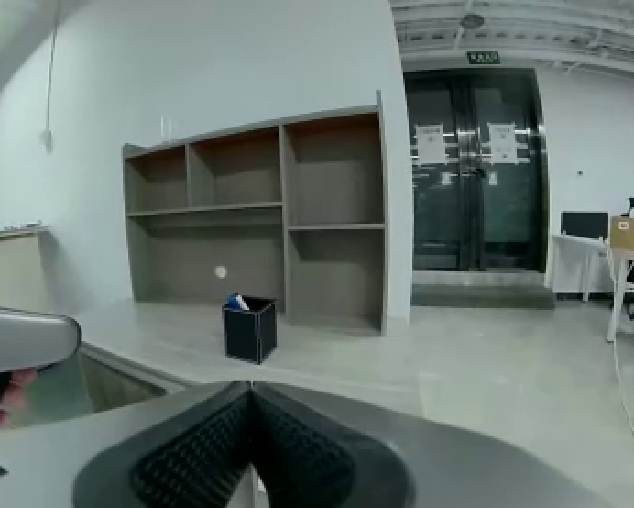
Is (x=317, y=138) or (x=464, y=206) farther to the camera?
(x=464, y=206)

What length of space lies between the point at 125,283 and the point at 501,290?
3.542 meters

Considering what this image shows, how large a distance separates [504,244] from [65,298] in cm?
424.4

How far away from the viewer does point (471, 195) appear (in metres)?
3.206

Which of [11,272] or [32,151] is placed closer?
[11,272]

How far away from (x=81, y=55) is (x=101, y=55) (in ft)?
0.750

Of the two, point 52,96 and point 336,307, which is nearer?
point 336,307

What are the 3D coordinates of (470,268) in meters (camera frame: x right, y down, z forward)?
(1.869, 0.177, 3.326)

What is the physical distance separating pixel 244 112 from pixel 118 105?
682mm

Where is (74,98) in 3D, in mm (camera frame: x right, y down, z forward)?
(-1264, -871, 1008)

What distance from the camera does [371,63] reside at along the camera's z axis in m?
0.726

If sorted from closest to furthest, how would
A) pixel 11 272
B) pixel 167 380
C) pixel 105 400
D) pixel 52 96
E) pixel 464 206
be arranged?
pixel 167 380 → pixel 105 400 → pixel 11 272 → pixel 52 96 → pixel 464 206

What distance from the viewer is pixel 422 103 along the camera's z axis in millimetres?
3146

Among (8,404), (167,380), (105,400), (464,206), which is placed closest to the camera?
(8,404)

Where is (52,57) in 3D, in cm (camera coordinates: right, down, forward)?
(-160.9, -130.0, 102.4)

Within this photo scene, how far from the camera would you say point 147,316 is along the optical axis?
2.464 feet

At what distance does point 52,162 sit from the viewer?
111.2 cm

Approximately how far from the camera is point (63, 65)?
1.007 meters

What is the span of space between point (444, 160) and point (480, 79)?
1111mm

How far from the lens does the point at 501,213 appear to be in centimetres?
314.1

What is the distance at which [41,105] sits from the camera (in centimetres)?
109.3

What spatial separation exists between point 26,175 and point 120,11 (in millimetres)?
1288

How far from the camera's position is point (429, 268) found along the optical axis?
11.270ft
